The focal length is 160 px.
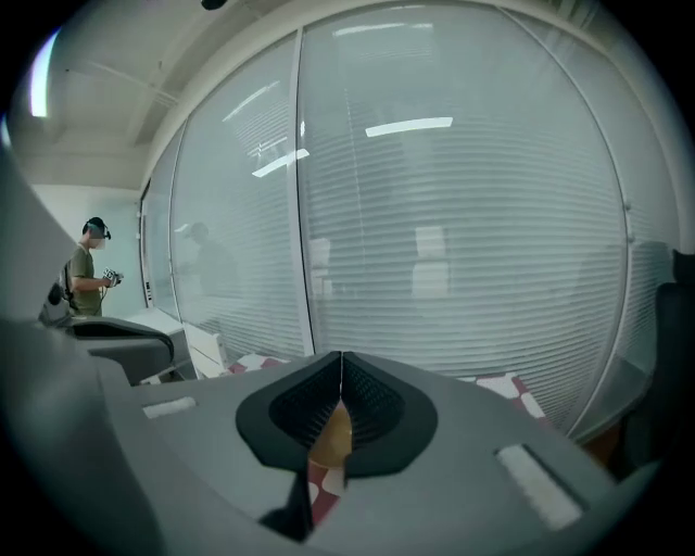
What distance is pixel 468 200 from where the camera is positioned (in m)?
0.289

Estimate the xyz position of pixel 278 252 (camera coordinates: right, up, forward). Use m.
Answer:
(-0.201, 0.065, 0.455)

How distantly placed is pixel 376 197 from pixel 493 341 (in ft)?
1.459

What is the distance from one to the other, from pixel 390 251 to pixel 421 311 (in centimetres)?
15.5

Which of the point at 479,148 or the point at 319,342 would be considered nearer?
the point at 479,148

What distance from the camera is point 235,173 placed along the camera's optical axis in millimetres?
483

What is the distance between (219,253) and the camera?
550mm

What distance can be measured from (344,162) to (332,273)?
282 millimetres

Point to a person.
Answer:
[89, 272]

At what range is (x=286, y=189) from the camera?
1.385ft

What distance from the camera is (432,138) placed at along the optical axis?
29.0 cm

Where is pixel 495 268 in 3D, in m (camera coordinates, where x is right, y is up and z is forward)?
(0.322, 0.014, 0.287)

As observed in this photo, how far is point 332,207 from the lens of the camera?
0.390 meters

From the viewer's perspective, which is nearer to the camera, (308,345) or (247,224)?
(308,345)

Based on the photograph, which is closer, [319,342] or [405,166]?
[405,166]

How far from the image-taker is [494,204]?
0.886 feet

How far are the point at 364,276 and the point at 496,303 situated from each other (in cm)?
31.7

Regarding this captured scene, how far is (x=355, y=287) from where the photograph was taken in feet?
1.306
